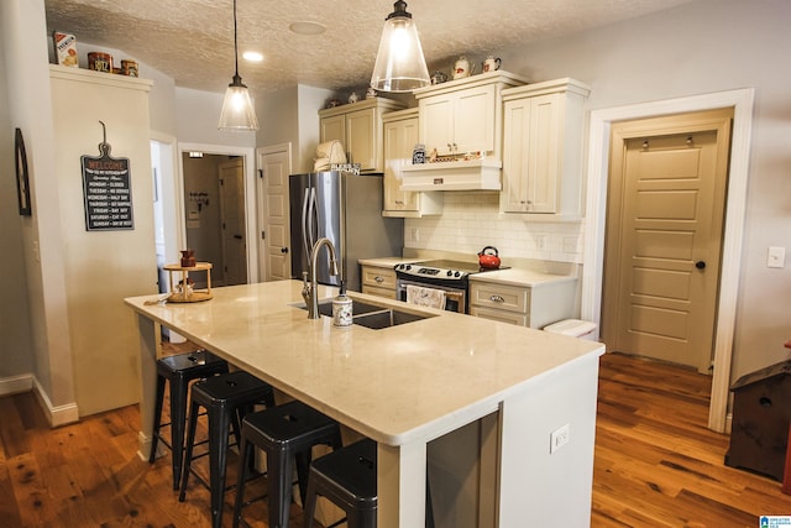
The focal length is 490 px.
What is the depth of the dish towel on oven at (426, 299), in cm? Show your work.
Edge pixels: (406, 293), (446, 300)
Physical size ~ 32.6 cm
Size in pixels = sqrt((446 - 406)**2 + (300 - 293)**2) = 41 px
Distance from the camera = focal length * physical size / size in pixels = 490 * 32.6 / 41 = 389.6 cm
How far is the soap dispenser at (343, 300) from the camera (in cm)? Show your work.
Edge pixels: (342, 280), (342, 326)
Physical size ~ 19.5 cm
Size in pixels = 326 - 280 = 46 px
Distance from the camera = focal length * physical size / size in pixels = 490 * 19.5 / 46 = 207.7 cm
